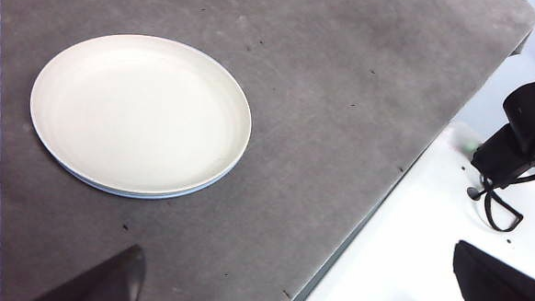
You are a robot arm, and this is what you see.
The white plate at (138, 113) or the blue plate at (146, 193) — which is the hand nearer to?
Answer:
blue plate
